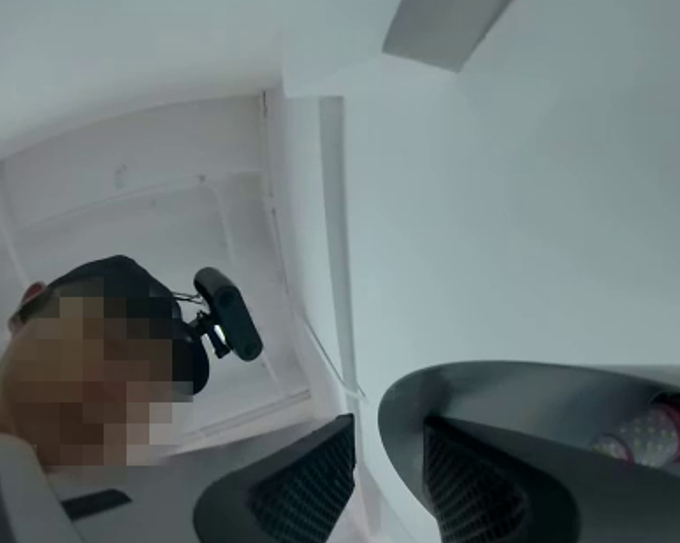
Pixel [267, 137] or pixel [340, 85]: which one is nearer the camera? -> Pixel [340, 85].
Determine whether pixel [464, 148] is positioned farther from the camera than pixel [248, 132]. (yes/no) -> No.
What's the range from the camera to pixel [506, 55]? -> Roughly 0.24 metres.
